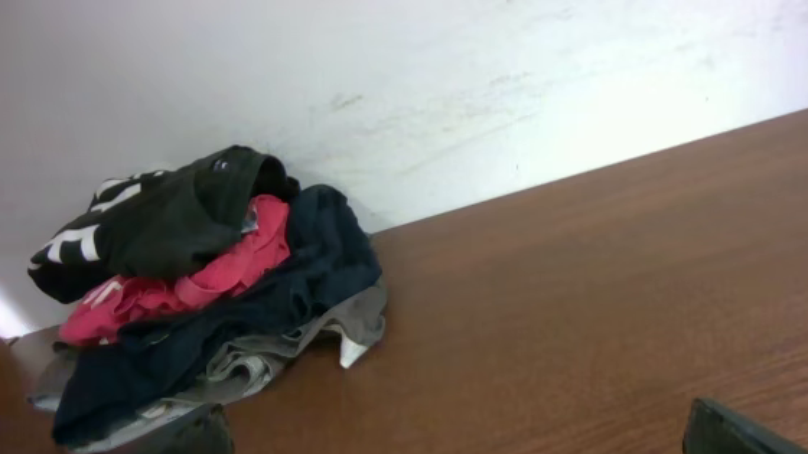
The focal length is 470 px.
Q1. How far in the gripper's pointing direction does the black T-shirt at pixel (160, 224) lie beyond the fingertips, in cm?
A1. 29.8

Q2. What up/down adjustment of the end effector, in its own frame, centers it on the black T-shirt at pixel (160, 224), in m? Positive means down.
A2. +0.074

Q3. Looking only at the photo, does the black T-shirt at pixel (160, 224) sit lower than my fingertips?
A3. no

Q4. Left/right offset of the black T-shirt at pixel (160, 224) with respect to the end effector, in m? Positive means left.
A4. +0.256

